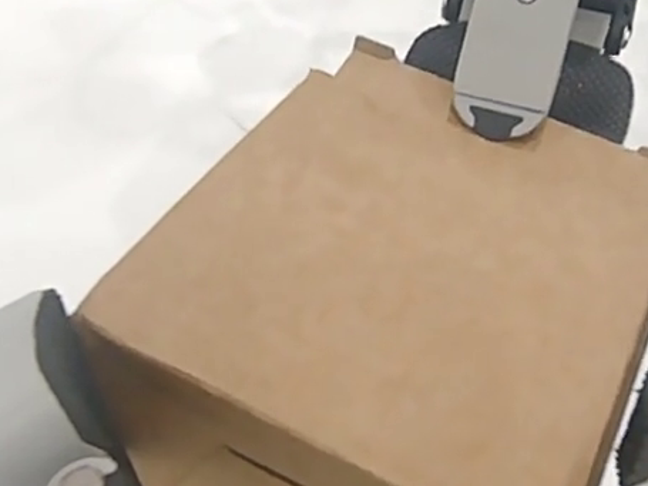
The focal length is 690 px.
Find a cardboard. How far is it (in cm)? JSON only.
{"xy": [370, 355], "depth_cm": 10.4}
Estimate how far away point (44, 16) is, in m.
0.266
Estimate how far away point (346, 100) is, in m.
0.143
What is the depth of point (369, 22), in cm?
30.3
